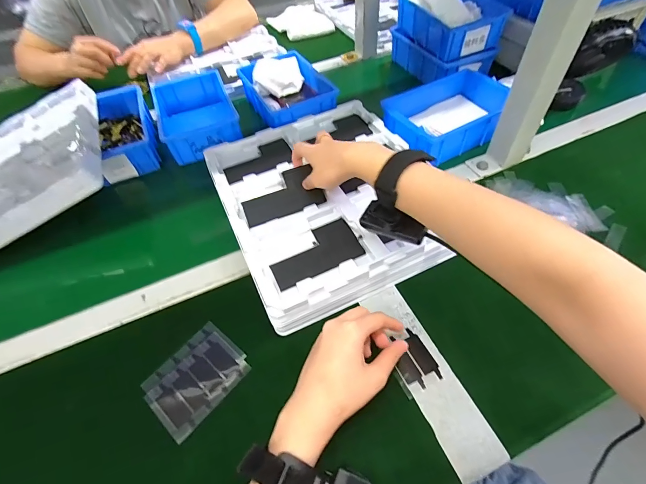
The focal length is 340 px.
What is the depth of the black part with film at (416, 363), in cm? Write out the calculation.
Opposite edges: (407, 328), (440, 379)
True size: about 6.4 cm
Apparent size = sqrt((440 - 407)^2 + (379 - 328)^2) = 61 px
Depth = focal length * true size / apparent size = 340 * 6.4 / 61 = 35.7 cm
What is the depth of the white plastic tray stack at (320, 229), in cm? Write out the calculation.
Opposite edges: (286, 124), (363, 300)
True size: about 26.8 cm
Apparent size = sqrt((363 - 286)^2 + (300 - 124)^2) = 192 px
Depth = focal length * true size / apparent size = 340 * 26.8 / 192 = 47.5 cm
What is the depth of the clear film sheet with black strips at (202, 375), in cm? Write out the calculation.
Opposite edges: (156, 417), (232, 341)
True size: about 11.4 cm
Apparent size = sqrt((232 - 156)^2 + (417 - 341)^2) = 107 px
Depth = focal length * true size / apparent size = 340 * 11.4 / 107 = 36.2 cm
